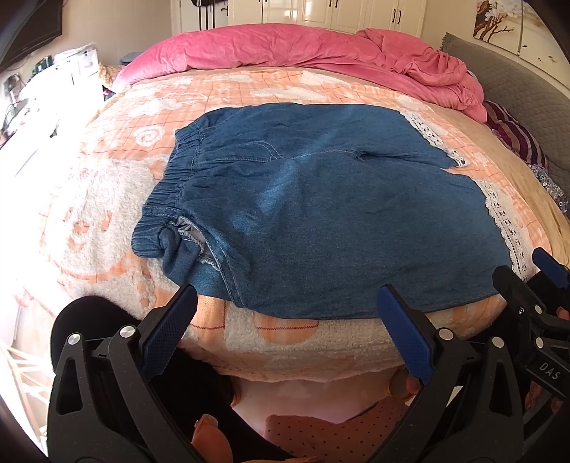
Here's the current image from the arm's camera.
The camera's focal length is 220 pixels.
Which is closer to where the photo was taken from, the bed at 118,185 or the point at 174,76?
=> The bed at 118,185
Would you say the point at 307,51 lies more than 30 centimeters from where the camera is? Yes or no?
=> Yes
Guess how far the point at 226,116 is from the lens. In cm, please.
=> 29.0 centimeters
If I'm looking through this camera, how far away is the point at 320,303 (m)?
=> 0.156 meters
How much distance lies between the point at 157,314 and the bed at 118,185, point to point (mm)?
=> 230 millimeters
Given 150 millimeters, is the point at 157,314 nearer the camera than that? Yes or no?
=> Yes
